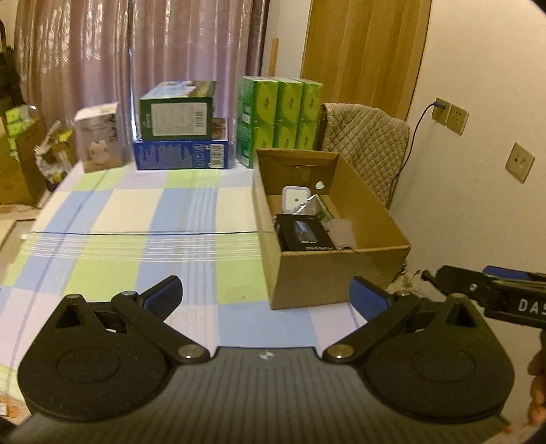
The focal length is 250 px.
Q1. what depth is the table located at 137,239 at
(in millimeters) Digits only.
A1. 480

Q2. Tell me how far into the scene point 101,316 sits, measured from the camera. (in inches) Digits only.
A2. 3.0

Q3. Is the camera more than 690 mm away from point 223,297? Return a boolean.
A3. False

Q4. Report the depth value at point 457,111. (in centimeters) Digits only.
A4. 64.9

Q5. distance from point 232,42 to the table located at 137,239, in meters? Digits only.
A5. 1.367

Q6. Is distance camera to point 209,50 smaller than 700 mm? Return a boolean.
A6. False

